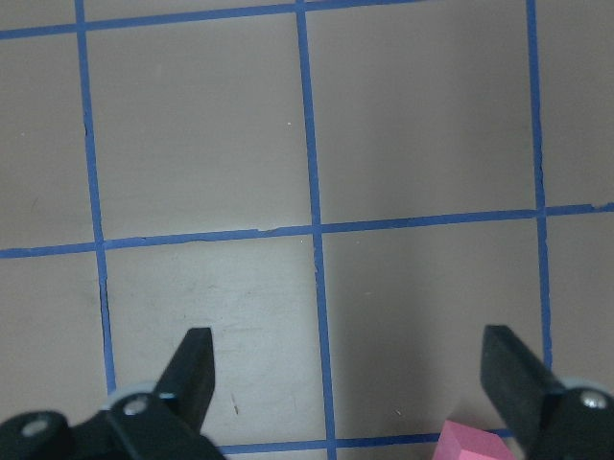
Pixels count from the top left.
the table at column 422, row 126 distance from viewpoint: 0.474 meters
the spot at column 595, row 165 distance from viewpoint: 0.473 meters
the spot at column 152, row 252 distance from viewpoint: 0.486 meters
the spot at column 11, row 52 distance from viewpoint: 0.479 meters
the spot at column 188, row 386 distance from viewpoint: 0.117 meters
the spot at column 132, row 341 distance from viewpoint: 0.490 meters
